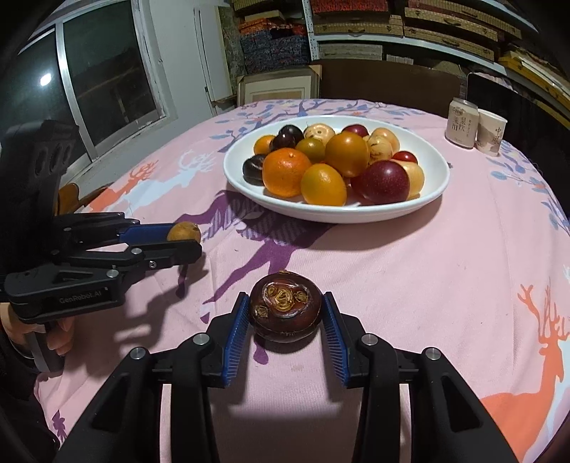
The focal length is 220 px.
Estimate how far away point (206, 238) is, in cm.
19.8
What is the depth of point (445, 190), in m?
0.20
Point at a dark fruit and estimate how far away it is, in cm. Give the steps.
Position in the image: (284, 299)
Edge pixels: (284, 342), (285, 270)
Apparent size = √((285 − 284)² + (342 − 270)²) = 72 px
True size ≈ 3.9 cm
Depth = focal length × true size / apparent size = 220 × 3.9 / 72 = 11.9 cm
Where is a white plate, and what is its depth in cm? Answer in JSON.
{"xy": [436, 169], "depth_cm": 18.7}
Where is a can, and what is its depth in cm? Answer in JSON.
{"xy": [456, 124], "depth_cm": 26.8}
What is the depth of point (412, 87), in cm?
81.7
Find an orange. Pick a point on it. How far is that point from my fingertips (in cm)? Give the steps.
Where the fingertips would meet: at (288, 303), depth ≈ 12.9 cm
Orange: at (323, 187), depth ≈ 15.9 cm
Forward = object depth − fingertip depth = 15.9 − 12.9 = 3.0 cm
Right of the fingertips ≈ 2.6 cm
Down from the fingertips ≈ -7.8 cm
Straight-line distance = √(forward² + right² + down²) = √(3.0² + 2.6² + (-7.8)²) = 8.8 cm
